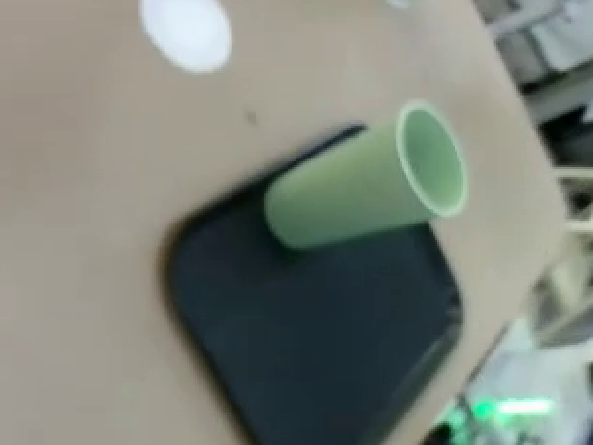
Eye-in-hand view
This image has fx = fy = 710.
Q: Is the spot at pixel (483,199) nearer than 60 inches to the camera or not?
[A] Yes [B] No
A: [A]
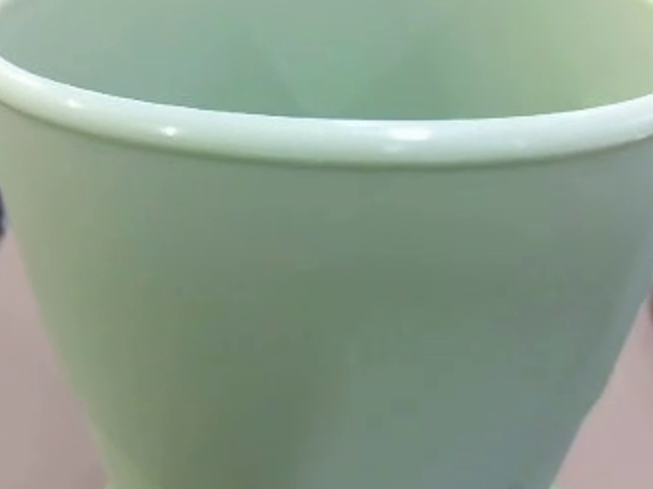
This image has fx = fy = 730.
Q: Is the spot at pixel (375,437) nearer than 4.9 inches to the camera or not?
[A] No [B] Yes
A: [B]
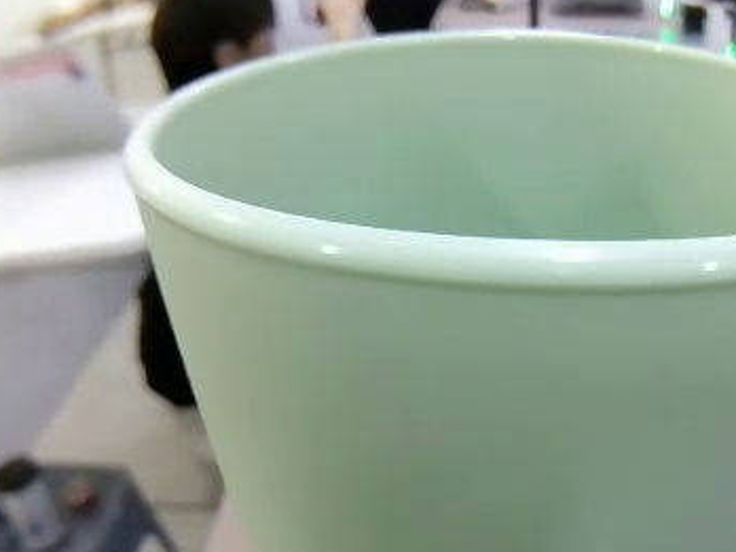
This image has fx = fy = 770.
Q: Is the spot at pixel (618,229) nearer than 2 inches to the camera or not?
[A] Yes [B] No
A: [B]
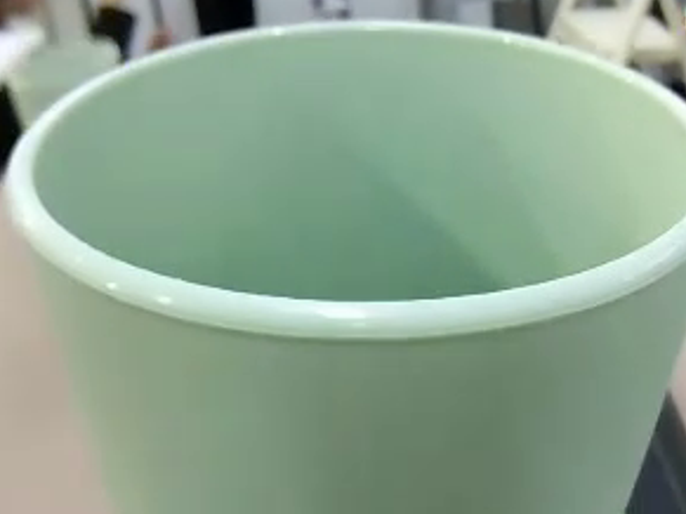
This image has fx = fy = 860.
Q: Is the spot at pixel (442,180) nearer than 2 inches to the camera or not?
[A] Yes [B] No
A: [B]
